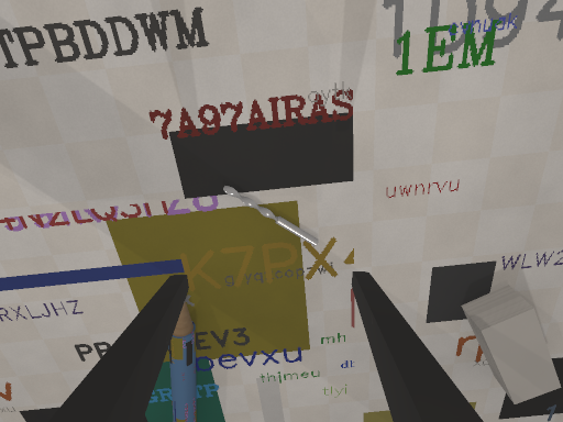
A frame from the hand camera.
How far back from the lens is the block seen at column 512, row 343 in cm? 17.2 cm.
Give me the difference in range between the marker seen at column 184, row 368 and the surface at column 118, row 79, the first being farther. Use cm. 4.9 cm.
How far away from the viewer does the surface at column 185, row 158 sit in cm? 14.4 cm.
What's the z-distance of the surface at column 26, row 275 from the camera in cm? 16.6 cm.
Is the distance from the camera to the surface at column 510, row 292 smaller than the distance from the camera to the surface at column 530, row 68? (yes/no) No.
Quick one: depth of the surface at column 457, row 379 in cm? 21.1 cm.
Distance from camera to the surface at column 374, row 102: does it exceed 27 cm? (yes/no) No.
